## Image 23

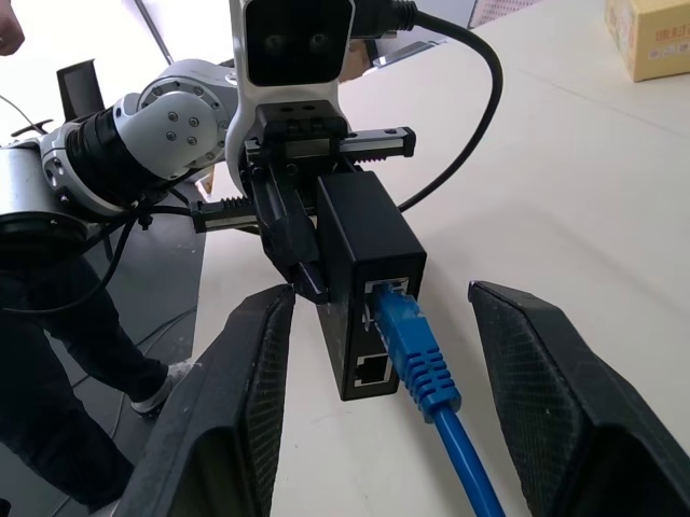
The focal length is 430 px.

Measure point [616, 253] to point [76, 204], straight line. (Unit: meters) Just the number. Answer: 0.33
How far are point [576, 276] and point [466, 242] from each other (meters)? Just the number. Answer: 0.07
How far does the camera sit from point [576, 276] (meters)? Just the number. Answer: 0.24
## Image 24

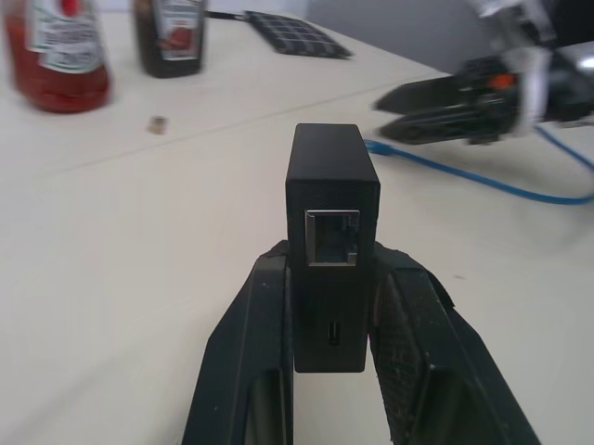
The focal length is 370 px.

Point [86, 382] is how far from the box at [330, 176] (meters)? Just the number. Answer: 0.12
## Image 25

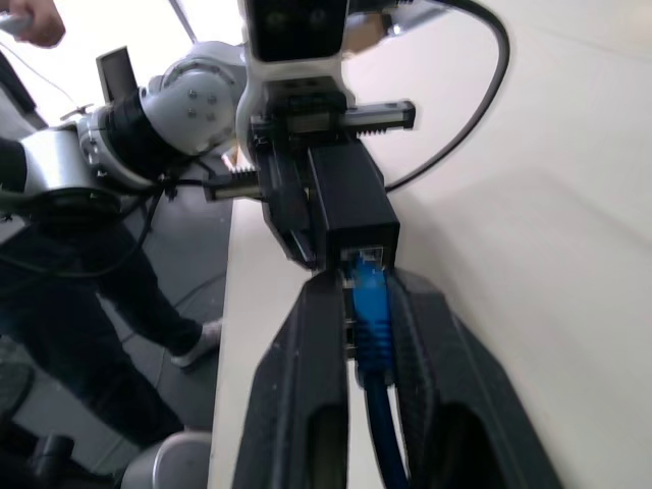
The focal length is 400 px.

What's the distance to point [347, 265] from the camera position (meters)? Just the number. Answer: 0.12
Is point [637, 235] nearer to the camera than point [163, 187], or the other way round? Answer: point [637, 235]
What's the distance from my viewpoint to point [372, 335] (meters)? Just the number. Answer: 0.09
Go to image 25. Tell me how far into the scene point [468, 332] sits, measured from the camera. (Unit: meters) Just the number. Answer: 0.07
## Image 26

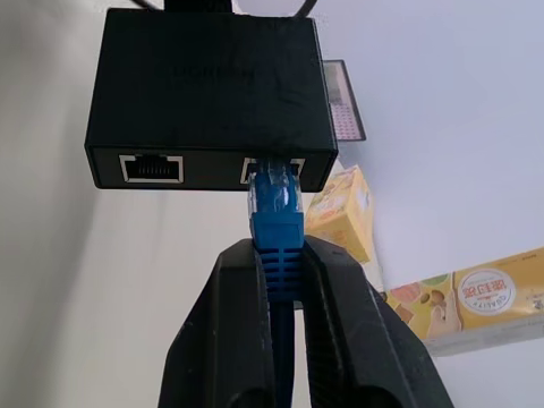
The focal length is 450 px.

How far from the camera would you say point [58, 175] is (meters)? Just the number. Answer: 0.20
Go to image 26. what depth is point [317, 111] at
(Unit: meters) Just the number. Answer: 0.12
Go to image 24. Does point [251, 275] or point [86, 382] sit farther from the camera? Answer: point [86, 382]
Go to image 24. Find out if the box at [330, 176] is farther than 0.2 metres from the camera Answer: Nope
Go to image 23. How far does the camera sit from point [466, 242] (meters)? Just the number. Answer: 0.29
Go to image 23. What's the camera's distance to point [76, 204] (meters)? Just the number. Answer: 0.26
